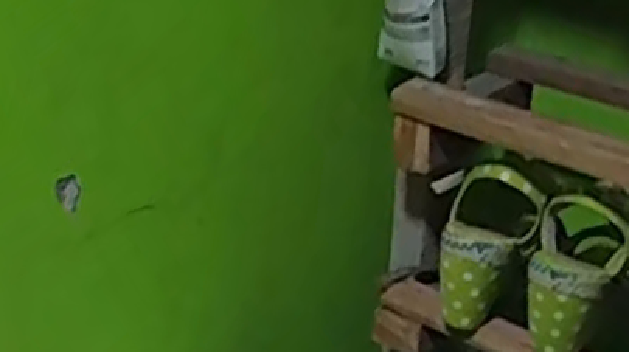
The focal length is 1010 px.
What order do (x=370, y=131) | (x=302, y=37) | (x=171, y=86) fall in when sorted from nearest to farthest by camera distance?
(x=171, y=86), (x=302, y=37), (x=370, y=131)

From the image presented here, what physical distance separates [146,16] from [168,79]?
0.190 feet

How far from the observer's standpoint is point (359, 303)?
1068 millimetres

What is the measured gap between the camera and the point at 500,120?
80.3 cm

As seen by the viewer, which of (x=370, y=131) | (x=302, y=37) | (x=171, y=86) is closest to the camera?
(x=171, y=86)

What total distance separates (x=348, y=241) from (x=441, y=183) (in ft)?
0.507

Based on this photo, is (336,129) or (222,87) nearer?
(222,87)

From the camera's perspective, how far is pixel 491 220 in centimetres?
88.8

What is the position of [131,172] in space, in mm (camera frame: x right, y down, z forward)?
(-135, -2, 755)

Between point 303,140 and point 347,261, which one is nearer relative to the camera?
point 303,140

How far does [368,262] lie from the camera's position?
1.061m

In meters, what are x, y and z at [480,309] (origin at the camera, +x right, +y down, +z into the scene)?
(0.142, 0.114, 0.857)

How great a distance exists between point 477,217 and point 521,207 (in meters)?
0.048

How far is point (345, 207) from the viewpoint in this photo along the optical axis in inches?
39.76

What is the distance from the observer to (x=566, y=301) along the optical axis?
2.622ft

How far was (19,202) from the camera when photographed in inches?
27.04

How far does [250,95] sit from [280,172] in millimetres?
97

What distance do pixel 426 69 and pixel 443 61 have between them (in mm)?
24

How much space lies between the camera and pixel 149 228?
0.783m

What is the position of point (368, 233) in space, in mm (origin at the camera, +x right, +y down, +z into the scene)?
(56, 60, 1044)

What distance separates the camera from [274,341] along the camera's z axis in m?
0.957

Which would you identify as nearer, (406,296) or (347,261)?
(406,296)

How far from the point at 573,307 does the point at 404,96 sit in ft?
0.742
